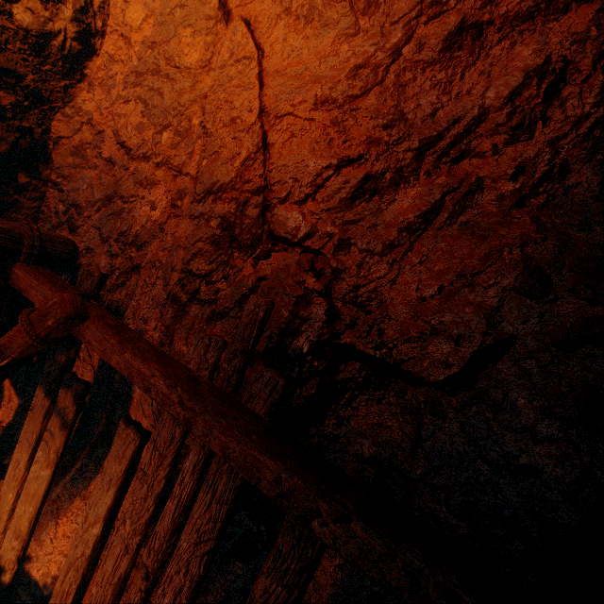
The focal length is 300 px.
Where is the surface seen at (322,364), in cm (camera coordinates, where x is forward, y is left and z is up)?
(192, -13, -40)

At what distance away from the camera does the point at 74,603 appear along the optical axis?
2189 mm

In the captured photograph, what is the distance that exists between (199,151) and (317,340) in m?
1.78

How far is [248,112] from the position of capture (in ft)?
7.29

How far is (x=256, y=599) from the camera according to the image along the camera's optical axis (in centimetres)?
164

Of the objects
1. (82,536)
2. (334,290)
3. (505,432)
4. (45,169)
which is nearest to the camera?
(505,432)

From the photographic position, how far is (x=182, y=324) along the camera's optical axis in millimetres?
2309

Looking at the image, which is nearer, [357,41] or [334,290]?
[334,290]

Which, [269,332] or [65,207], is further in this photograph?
[65,207]

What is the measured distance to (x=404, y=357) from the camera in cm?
170

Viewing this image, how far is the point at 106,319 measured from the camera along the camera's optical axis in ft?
6.67

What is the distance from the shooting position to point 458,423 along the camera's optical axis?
4.96ft

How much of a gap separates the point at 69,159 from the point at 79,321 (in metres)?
2.10

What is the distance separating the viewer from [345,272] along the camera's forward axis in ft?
6.25

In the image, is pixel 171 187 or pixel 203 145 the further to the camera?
pixel 171 187

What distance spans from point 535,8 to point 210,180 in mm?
2253

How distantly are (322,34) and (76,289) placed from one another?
2.60m

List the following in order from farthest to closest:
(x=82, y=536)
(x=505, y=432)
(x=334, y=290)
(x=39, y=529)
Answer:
(x=39, y=529)
(x=82, y=536)
(x=334, y=290)
(x=505, y=432)

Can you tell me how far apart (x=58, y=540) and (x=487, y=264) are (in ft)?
12.5

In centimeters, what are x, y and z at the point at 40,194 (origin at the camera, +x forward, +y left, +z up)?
(303, 263, 108)

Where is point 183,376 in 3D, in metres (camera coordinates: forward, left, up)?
(1.75, 0.69, -0.43)

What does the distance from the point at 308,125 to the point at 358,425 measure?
1942mm

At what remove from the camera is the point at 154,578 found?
195cm
